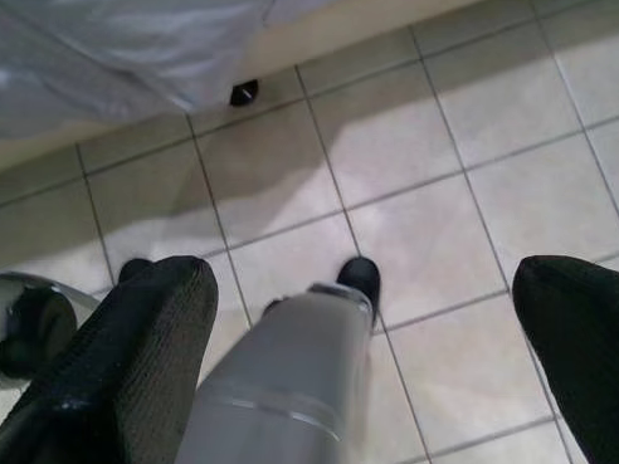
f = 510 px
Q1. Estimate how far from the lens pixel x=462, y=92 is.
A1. 71.0 centimetres

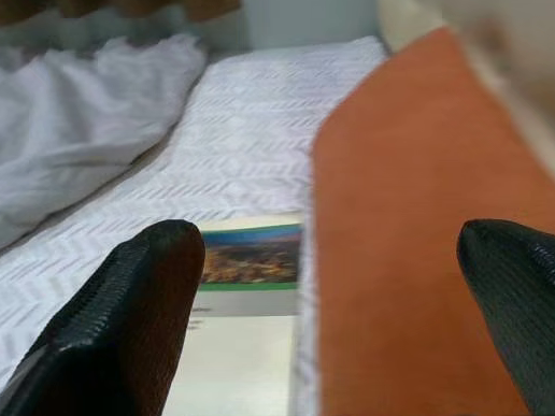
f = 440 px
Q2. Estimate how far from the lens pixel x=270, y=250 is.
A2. 48.2 centimetres

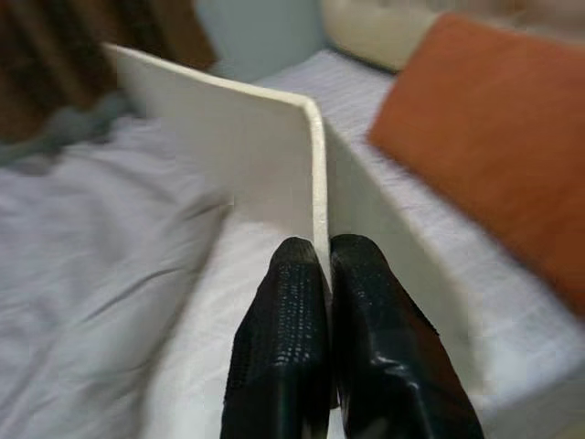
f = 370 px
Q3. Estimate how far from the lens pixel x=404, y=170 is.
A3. 59.0 centimetres

